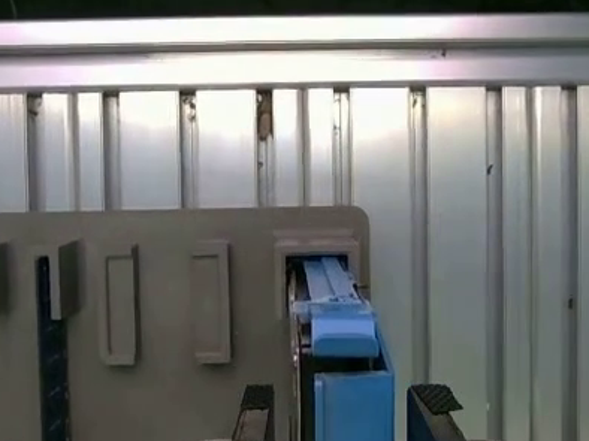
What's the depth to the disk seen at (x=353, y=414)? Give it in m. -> About 0.154 metres
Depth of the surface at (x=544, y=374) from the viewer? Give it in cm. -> About 31.7 centimetres
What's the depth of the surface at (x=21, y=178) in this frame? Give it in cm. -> About 31.0 centimetres
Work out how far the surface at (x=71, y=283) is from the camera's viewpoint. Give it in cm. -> About 29.4 centimetres
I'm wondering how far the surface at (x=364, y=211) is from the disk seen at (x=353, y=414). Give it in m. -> About 0.160 metres
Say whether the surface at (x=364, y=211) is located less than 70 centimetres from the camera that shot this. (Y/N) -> Y
